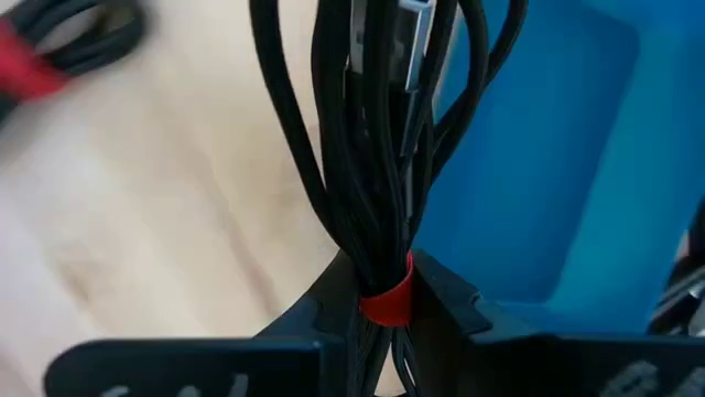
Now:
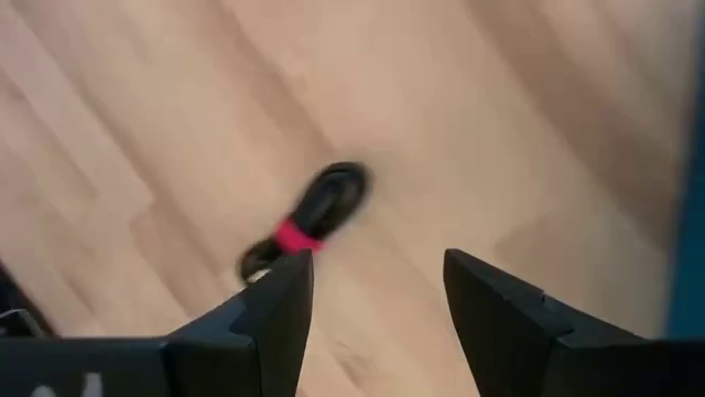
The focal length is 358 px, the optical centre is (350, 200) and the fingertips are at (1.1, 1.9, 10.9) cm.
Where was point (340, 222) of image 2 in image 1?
[108, 65]
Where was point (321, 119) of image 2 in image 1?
out of view
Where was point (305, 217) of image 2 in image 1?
[37, 28]
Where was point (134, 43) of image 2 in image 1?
out of view
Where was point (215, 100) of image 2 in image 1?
out of view
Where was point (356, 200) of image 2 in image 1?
[132, 40]
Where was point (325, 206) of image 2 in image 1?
[79, 26]
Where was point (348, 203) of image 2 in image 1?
[122, 39]
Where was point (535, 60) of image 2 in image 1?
out of view
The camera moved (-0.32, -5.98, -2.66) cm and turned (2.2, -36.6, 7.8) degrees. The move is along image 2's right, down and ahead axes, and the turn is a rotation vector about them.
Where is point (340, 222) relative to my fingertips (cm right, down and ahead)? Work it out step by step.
Same point in image 1: (108, 65)
Lens distortion: small
Without the rotation = (108, 65) rotated by (-2.2, 36.6, -7.8) degrees = (355, 117)
Shift in y = 117 − 222 = -105 px
Pixels from centre = 117 − 200 = -83 px
Depth = (focal length × move down − pixels from centre × move ahead) / shift = (358 × (-5.98) − (-83) × (-2.66)) / (-105) = (-2140.84 − 220.78) / (-105) = -2361.62 / (-105) = 22.5 cm
Right of the camera = (x − centre x) × depth / focal length = (340 − 350) × 22.5 / 358 = -0.6 cm
Down from the camera = (y − centre y) × depth / focal length = (222 − 200) × 22.5 / 358 = 1.4 cm
Offset = (right, down, depth) − fingertips = (-0.6, 1.4, 22.5) − (1.1, 1.9, 10.9) = (-1.7, -0.5, 11.6) cm
Between the fingers? no
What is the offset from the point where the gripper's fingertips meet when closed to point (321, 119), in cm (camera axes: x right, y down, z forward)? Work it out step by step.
Same point in image 1: out of view, so can't triangulate
Depth by eye ≈ 23.3 cm
Right of the camera = (x − centre x) × depth / focal length = (321 − 350) × 23.3 / 358 = -1.9 cm
Down from the camera = (y − centre y) × depth / focal length = (119 − 200) × 23.3 / 358 = -5.3 cm
Offset = (right, down, depth) − fingertips = (-1.9, -5.3, 23.3) − (1.1, 1.9, 10.9) = (-3.0, -7.2, 12.4) cm
Between the fingers? no
